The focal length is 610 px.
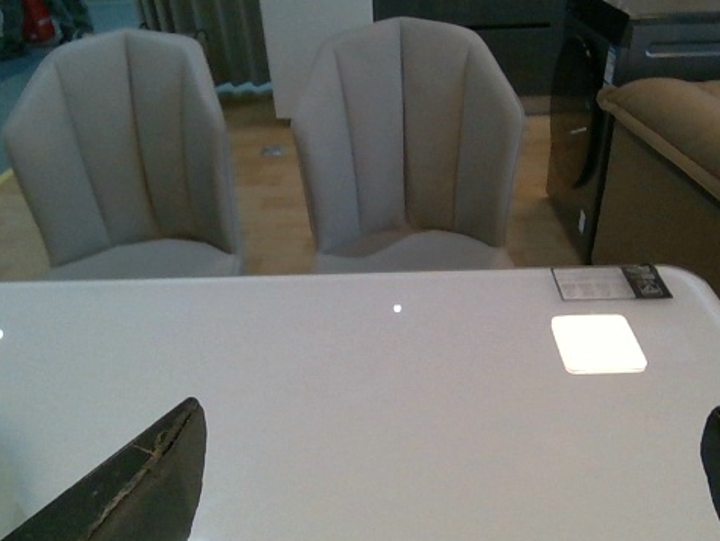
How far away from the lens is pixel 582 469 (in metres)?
0.512

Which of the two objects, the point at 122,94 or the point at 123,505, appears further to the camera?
the point at 122,94

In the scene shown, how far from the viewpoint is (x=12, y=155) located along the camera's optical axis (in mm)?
1191

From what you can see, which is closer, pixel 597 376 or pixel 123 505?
pixel 123 505

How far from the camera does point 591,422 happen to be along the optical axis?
1.836ft

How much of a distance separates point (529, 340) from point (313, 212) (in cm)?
70.4

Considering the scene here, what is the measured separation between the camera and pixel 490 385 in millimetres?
611

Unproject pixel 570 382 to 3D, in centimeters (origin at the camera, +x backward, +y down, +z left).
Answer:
(-60.8, 11.6, -21.8)

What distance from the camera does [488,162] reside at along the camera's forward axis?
1195mm

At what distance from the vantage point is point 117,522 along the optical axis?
75mm

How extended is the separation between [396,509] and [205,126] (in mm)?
920

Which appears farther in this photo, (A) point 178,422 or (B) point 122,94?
(B) point 122,94

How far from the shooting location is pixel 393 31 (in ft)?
3.845

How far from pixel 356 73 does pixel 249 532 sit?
3.052ft

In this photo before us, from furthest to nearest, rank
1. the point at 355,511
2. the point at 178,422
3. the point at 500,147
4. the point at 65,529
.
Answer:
1. the point at 500,147
2. the point at 355,511
3. the point at 178,422
4. the point at 65,529

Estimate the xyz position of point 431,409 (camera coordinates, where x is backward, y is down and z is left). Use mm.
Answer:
(-586, 137, -70)

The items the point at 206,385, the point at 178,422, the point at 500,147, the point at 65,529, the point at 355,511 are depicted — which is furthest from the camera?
the point at 500,147

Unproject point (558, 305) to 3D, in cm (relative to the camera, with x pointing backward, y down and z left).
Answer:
(-72.6, 4.3, -24.4)

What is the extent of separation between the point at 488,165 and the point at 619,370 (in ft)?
2.161

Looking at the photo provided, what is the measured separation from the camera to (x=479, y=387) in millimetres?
609

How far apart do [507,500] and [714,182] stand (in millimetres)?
985

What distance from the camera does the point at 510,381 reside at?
616mm

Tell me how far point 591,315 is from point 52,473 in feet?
1.916
